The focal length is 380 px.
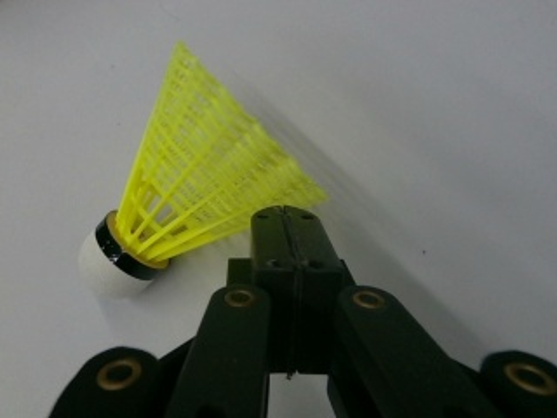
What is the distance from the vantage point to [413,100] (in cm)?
14.6

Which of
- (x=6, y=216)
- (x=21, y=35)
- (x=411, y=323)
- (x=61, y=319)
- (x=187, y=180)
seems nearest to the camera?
(x=411, y=323)

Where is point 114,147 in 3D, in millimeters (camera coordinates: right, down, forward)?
(-73, -28, 162)

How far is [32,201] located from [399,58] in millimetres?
167

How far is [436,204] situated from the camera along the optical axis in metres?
0.129

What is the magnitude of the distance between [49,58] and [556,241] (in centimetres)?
24.0

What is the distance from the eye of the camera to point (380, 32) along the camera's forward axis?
0.164 metres

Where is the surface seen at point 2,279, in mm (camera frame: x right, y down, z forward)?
(-113, 29, 144)

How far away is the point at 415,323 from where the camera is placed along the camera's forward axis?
0.212ft

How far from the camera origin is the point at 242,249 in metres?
0.117

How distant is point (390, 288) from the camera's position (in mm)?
120

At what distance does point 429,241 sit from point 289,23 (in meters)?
0.117

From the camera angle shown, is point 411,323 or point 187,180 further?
point 187,180

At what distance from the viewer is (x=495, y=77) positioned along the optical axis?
14.5 centimetres

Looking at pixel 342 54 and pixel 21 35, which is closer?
pixel 342 54

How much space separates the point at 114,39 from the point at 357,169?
5.86 inches

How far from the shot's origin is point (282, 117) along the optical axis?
15.4 cm
